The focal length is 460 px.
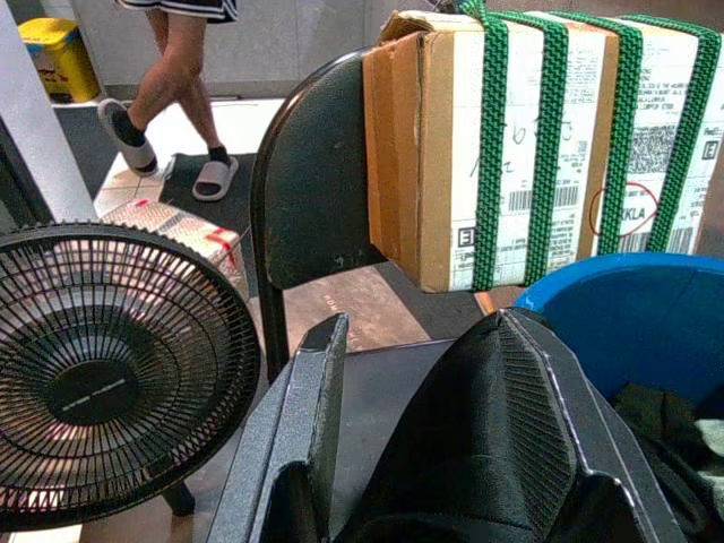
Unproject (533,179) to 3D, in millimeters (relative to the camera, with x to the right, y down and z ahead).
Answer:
(102, -59, 292)

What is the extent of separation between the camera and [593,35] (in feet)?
0.895

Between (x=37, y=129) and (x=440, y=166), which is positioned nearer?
(x=440, y=166)

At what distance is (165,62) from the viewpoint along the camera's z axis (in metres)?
1.148

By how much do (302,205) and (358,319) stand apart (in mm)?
739

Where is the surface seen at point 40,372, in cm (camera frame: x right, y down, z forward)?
(-30.9, 9.3, 43.3)

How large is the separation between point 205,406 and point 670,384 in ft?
1.518

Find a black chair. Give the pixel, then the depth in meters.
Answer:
[306, 194], 0.371 meters

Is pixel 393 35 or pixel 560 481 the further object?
pixel 393 35

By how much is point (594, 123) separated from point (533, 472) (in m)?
0.270

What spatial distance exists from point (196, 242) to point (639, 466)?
100.3 cm

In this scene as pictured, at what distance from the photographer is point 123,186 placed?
138.2 cm

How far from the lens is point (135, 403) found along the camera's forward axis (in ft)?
1.586

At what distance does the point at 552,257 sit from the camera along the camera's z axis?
0.316 meters

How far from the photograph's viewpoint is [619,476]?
0.064 metres

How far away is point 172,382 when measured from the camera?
505mm

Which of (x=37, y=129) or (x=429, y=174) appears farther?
(x=37, y=129)

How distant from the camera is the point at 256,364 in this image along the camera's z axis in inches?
21.65
